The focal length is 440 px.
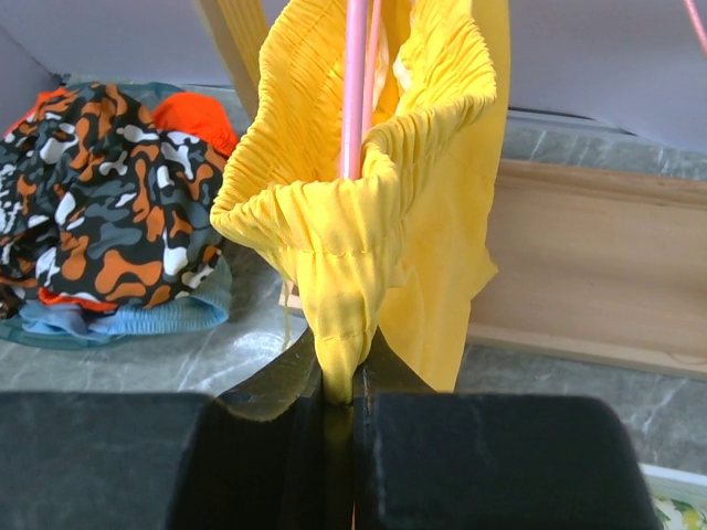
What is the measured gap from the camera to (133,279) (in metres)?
0.439

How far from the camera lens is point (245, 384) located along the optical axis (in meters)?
0.080

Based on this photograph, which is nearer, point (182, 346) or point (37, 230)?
point (37, 230)

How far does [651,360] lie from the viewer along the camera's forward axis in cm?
47.2

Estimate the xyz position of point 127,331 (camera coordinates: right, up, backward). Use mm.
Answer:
(-253, -75, -465)

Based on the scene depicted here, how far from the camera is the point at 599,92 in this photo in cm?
58.8

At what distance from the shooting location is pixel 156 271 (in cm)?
44.2

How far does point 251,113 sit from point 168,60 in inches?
18.04

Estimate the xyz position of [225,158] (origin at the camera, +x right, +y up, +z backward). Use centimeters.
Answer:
(-15.8, 12.1, -50.3)

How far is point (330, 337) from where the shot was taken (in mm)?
96

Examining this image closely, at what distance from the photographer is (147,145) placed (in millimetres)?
487

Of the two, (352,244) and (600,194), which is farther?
(600,194)

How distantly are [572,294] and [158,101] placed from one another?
0.606m

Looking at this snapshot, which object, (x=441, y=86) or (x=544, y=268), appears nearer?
(x=441, y=86)

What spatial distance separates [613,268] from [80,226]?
627mm

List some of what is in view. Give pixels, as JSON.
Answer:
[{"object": "pink hanger", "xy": [356, 78]}]

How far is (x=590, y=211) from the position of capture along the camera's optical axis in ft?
1.889

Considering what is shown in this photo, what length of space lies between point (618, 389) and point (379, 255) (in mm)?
537
